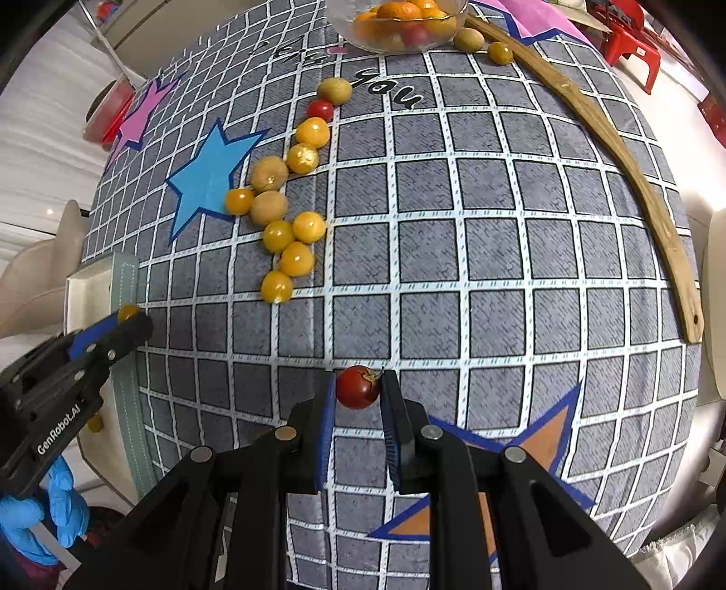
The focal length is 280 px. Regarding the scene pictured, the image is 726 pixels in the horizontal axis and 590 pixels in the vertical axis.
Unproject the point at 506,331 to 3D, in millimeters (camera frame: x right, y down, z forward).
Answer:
(78, 12, 132)

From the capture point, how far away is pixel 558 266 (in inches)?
4.92

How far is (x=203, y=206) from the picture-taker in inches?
7.64

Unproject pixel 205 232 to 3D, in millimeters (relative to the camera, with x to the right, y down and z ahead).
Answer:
(-120, -60, 191)

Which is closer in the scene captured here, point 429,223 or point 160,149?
point 429,223

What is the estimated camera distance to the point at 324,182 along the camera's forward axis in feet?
0.540

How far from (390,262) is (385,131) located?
0.299 ft

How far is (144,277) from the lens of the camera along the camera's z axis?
0.213m

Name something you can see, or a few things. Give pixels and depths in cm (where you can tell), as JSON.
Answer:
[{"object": "cloth", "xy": [308, 193], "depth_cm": 16.7}, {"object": "long wooden stick", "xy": [635, 180]}, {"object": "red tomato", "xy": [358, 388], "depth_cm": 11.6}]

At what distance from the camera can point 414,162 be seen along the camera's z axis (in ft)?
0.491

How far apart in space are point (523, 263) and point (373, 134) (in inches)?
4.87

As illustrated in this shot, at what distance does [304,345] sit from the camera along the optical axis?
0.162 m

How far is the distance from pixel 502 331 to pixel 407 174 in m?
0.104

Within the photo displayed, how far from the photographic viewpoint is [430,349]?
0.468 feet

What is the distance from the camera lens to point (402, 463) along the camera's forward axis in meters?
0.068

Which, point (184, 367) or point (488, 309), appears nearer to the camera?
point (488, 309)

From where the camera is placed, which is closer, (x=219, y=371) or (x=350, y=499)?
(x=350, y=499)

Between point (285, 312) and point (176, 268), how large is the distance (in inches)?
4.67
